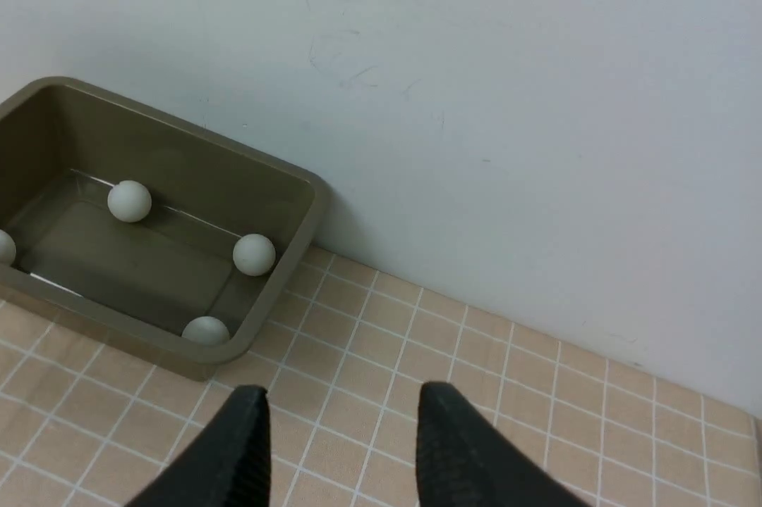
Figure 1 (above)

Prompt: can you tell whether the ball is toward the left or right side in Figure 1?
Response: left

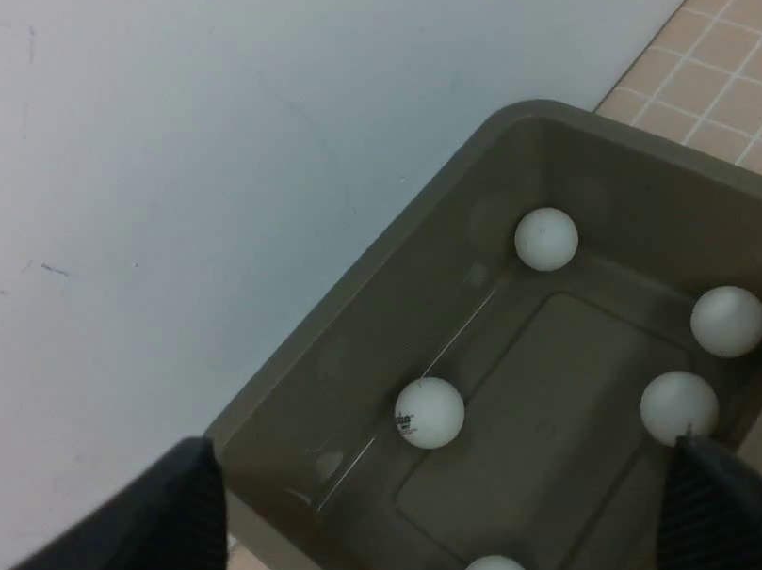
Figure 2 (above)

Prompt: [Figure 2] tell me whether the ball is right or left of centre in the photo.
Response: right

